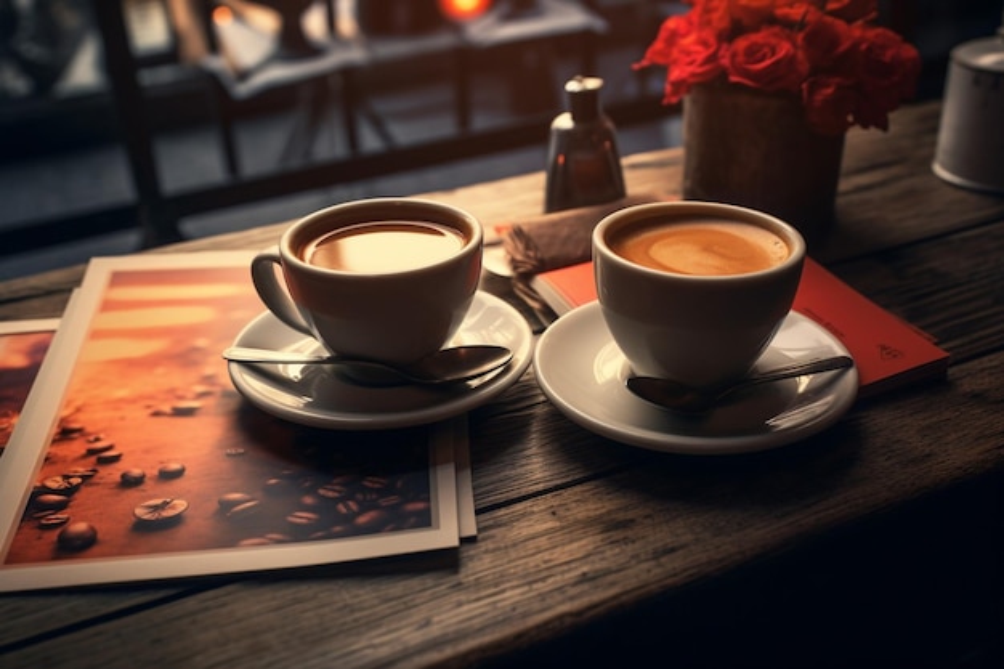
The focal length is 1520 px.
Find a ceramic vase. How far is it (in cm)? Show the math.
Location: (761, 156)
Opposite edges: (684, 106), (834, 204)
Apparent size = √((834 - 684)² + (204 - 106)²) = 179 px
Real size ≈ 10.8 cm
Depth = focal length × real size / apparent size = 1520 × 10.8 / 179 = 91.7 cm
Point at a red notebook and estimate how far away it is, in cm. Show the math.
Location: (823, 305)
Opposite edges: (538, 276), (948, 356)
Apparent size = √((948 - 538)² + (356 - 276)²) = 418 px
Real size ≈ 21.7 cm
Depth = focal length × real size / apparent size = 1520 × 21.7 / 418 = 78.9 cm
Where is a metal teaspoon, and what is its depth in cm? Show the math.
Location: (384, 374)
Opposite edges: (223, 355), (502, 364)
Apparent size = √((502 - 223)² + (364 - 355)²) = 279 px
Real size ≈ 13.4 cm
Depth = focal length × real size / apparent size = 1520 × 13.4 / 279 = 73.0 cm
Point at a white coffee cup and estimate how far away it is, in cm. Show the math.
Location: (374, 276)
Opposite edges: (255, 286), (480, 268)
Apparent size = √((480 - 255)² + (286 - 268)²) = 226 px
Real size ≈ 10.7 cm
Depth = focal length × real size / apparent size = 1520 × 10.7 / 226 = 72.0 cm
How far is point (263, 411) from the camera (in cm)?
73.1
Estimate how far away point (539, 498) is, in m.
0.686
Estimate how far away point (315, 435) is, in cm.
72.0
